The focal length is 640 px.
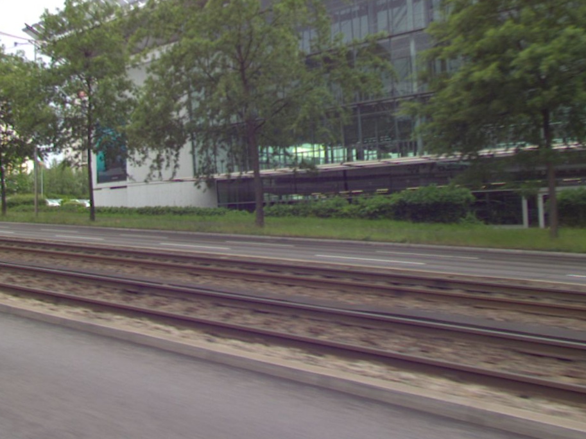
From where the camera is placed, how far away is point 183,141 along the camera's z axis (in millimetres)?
28586

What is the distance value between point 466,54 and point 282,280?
11.9 meters

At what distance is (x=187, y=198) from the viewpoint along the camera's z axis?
2043 inches

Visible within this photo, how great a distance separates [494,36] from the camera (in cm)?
1825

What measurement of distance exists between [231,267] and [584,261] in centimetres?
1083

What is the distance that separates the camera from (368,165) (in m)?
37.7

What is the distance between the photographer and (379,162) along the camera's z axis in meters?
37.3

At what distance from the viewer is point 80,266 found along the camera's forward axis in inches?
510

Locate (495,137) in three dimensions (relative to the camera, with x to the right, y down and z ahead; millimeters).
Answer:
(7512, -3021, 24880)

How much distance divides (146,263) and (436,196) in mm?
18328

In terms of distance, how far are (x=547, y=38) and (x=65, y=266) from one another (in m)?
14.8

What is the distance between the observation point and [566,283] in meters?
12.0

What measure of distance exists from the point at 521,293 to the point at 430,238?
1406 cm

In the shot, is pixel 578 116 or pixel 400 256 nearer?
pixel 400 256

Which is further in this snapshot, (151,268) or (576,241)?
(576,241)

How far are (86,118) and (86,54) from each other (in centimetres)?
486

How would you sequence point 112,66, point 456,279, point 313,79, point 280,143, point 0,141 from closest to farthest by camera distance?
point 456,279 < point 313,79 < point 280,143 < point 112,66 < point 0,141

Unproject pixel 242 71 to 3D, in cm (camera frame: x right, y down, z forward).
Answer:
(-222, -634, 2776)

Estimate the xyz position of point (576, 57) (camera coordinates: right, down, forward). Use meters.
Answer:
(7.70, -4.35, 18.31)

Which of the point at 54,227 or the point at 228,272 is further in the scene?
the point at 54,227

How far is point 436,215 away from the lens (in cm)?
3014

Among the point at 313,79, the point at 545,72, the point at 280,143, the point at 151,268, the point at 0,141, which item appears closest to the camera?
the point at 151,268

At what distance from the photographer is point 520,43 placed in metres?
19.7
